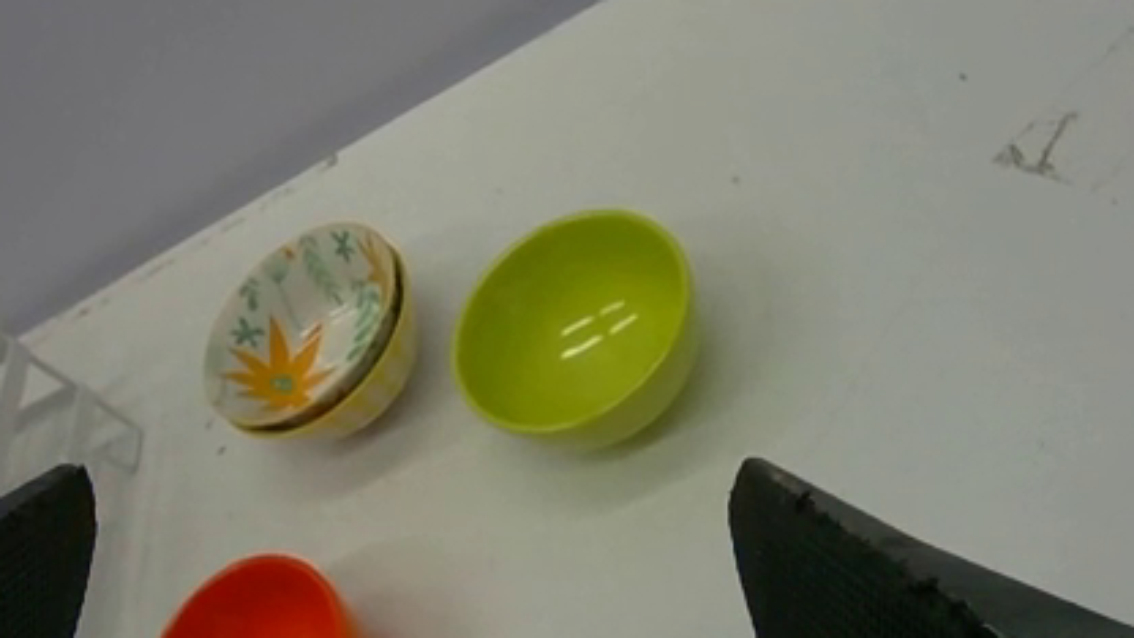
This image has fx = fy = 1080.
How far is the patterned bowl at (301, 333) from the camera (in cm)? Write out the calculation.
Real span ≈ 12.0 cm
Edges: (233, 421), (377, 236)
Apparent span = √((377 − 233)² + (421 − 236)²) = 234 px
Depth = focal length × real span ÷ apparent span = 1080 × 12.0 ÷ 234 = 55.4 cm
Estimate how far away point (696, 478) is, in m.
0.445
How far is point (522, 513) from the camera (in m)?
0.484
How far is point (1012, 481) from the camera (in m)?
0.375
